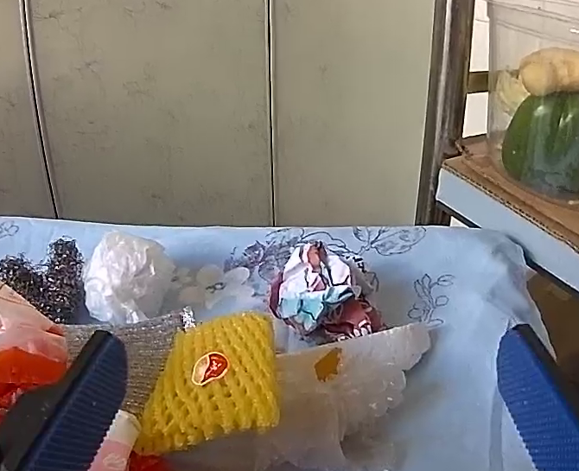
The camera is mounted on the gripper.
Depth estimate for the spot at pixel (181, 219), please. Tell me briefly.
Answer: Somewhere near 94.3 centimetres.
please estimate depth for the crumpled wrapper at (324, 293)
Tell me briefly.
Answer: Estimated at 30.5 centimetres.
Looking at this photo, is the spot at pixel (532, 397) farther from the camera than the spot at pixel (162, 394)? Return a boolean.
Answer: False
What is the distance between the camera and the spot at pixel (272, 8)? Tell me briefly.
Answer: Looks like 82.9 centimetres.
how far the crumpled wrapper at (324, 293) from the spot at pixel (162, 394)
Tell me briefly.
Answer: It's about 11.9 centimetres.
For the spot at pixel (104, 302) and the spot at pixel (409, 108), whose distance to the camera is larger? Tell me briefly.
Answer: It's the spot at pixel (409, 108).
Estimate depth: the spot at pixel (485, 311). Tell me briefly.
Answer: About 33.4 centimetres.
